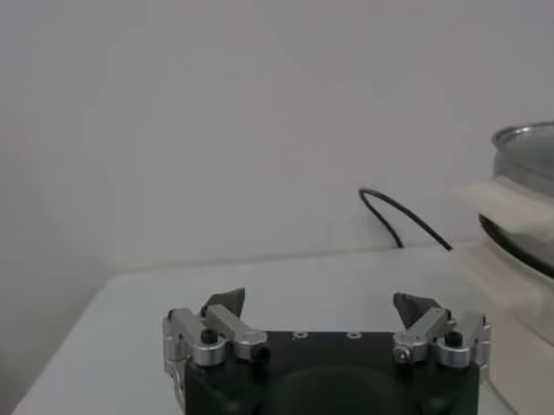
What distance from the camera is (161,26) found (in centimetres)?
46.0

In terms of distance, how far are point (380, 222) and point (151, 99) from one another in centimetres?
37.7

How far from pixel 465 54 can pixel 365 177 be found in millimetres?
219

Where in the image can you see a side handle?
[508, 205]

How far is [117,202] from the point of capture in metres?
0.53

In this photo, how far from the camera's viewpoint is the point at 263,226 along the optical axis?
1.855 ft

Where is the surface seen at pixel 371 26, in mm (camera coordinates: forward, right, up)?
(481, 125, 239)

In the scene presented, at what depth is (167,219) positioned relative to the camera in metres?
0.55

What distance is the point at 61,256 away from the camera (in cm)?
54.9

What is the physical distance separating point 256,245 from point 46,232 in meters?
0.29

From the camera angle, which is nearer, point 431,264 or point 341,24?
point 341,24

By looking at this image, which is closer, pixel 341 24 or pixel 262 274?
pixel 341 24

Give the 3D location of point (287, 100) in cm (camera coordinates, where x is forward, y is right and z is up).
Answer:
(50.5, 1.4, 14.5)

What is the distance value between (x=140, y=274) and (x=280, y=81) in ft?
1.12

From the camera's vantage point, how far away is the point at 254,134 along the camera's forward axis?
0.52 m

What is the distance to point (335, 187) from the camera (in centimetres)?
55.5

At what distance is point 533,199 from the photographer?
24.8cm

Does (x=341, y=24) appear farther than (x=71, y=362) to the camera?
Yes
